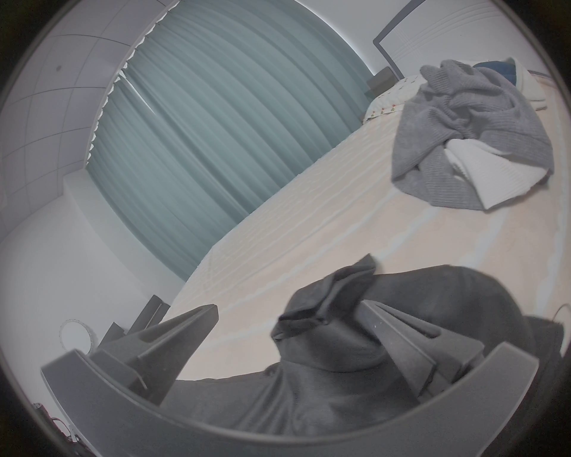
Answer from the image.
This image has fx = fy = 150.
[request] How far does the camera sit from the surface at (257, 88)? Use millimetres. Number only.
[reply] 958
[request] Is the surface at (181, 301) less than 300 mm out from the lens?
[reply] No
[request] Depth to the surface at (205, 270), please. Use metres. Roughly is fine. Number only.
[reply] 0.75
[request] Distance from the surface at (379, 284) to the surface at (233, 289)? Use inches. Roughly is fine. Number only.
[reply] 13
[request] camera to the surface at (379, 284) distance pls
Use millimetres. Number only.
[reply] 127
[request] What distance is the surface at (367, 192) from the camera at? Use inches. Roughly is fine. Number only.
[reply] 10
